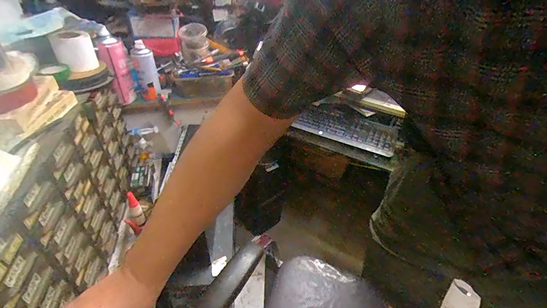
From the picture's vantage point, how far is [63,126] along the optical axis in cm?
47.3

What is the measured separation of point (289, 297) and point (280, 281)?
0.150 ft

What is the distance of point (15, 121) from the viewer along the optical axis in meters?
0.399

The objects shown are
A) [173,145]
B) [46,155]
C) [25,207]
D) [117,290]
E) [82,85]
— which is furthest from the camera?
[173,145]

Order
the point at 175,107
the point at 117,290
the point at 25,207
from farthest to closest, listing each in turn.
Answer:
the point at 175,107
the point at 25,207
the point at 117,290

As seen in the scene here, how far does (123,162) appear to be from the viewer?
0.734 metres

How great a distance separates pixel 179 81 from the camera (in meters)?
0.755

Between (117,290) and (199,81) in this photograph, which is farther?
(199,81)

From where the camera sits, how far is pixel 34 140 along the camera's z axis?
1.319 ft

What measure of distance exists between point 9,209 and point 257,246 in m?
0.386

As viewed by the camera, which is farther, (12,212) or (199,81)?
(199,81)

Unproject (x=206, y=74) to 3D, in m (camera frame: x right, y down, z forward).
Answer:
(-0.187, -0.220, 0.752)

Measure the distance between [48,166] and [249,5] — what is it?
35.23 inches

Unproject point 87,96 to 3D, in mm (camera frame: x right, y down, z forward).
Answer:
(-388, -119, 565)

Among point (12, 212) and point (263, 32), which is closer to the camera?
point (12, 212)

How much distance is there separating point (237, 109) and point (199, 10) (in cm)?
90.9

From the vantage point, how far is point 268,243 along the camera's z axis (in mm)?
582

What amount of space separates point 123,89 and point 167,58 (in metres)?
0.155

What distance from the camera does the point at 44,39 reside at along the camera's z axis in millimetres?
513

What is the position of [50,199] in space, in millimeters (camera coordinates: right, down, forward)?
(-329, 67, 398)

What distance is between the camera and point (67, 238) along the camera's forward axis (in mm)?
434

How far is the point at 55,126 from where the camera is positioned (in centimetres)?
45.9

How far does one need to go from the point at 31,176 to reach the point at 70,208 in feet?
0.332
